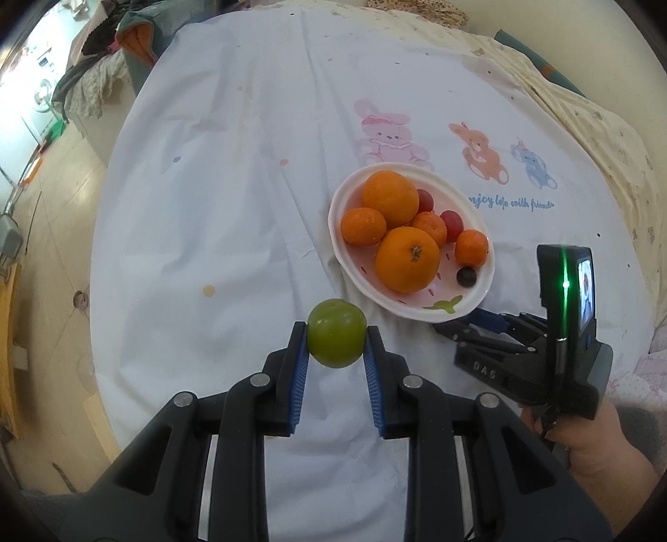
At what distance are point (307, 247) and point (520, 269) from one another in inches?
11.12

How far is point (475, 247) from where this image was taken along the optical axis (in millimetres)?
245

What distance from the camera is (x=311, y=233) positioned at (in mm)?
250

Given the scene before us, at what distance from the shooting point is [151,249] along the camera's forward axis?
19.8 centimetres

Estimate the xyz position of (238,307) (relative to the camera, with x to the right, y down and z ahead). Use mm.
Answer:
(-79, 32, 197)

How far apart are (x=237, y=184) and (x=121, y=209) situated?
0.473ft

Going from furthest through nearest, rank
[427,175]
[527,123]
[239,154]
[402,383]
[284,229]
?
[527,123] > [427,175] > [239,154] > [284,229] > [402,383]

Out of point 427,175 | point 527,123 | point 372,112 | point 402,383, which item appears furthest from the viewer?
point 527,123

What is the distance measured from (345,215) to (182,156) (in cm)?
21.0

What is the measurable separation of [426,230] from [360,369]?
153 millimetres

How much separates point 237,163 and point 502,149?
0.463m

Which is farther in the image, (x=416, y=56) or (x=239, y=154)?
(x=416, y=56)

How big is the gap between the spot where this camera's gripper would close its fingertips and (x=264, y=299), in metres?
0.097

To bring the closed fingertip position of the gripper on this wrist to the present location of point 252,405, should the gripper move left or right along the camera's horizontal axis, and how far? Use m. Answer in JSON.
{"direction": "left", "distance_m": 0.025}

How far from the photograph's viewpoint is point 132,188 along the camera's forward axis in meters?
0.218

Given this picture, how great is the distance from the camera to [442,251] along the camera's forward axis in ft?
0.936

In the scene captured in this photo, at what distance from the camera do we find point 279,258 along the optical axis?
0.226 metres

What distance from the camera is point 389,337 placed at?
0.227m

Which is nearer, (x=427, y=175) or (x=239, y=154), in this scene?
(x=239, y=154)

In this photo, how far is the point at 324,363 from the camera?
4.68 inches

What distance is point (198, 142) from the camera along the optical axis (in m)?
0.261

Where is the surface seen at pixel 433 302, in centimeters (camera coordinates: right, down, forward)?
(10.1, 3.5, 24.8)

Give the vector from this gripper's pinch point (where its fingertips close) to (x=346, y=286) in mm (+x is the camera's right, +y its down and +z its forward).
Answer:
(11, -17, 108)

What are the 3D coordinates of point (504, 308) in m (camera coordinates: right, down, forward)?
(0.203, 0.049, 0.257)

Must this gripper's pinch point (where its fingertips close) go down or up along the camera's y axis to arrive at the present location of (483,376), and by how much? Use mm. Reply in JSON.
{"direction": "down", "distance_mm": 42}

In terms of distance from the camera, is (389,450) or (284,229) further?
(284,229)

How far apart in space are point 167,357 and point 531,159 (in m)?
0.671
